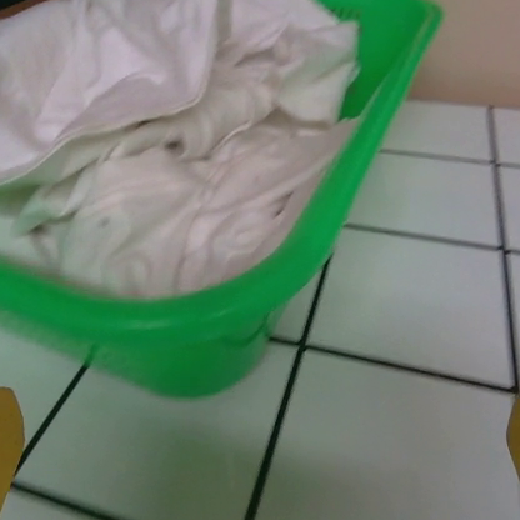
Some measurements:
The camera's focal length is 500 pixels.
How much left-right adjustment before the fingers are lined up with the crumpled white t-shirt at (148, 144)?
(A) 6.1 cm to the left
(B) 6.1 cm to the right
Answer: (A)
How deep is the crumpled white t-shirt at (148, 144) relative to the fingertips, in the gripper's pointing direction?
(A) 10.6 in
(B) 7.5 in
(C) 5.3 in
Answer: (B)
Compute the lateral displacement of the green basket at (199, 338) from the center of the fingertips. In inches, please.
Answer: 0.7 in to the left
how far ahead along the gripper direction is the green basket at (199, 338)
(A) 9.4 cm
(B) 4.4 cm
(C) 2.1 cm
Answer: (B)
